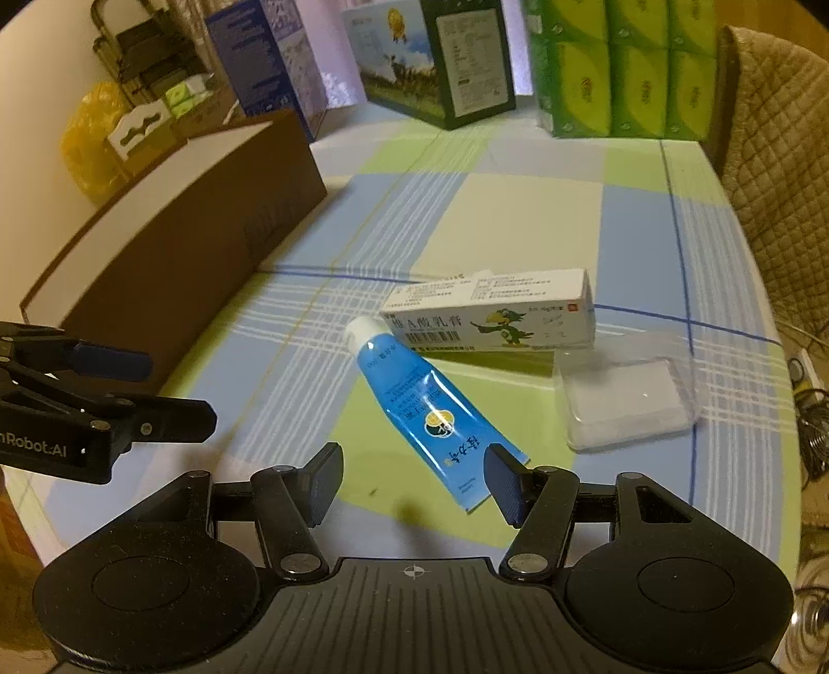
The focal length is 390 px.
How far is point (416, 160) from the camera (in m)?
0.430
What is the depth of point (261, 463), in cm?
24.0
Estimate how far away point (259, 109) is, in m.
0.481
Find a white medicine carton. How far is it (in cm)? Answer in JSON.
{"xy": [528, 310], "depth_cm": 19.4}
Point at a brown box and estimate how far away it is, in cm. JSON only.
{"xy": [148, 272], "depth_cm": 26.1}
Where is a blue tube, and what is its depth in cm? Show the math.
Pixel: (424, 406)
Edge pixels: (400, 432), (449, 381)
Size in the image = √((449 - 400)² + (432 - 381)²) = 71 px
Actual size ≈ 4.2 cm
Depth = focal length · actual size / size in the image = 390 · 4.2 / 71 = 23.1 cm
